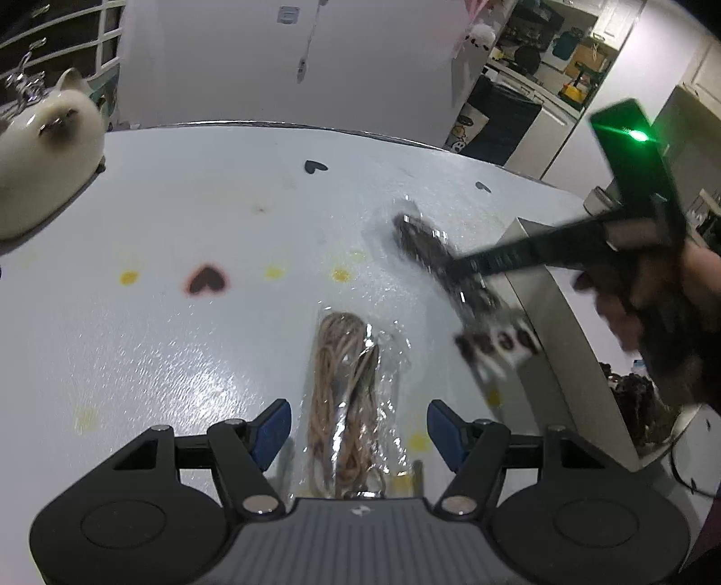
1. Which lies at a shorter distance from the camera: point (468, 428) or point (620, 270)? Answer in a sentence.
The closer one is point (468, 428).
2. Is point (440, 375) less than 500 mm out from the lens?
Yes
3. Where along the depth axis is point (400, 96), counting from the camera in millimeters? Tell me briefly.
919 mm, roughly.
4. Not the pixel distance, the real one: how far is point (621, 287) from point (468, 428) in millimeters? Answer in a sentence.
That's roughly 152 mm.
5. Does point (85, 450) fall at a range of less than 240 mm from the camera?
Yes
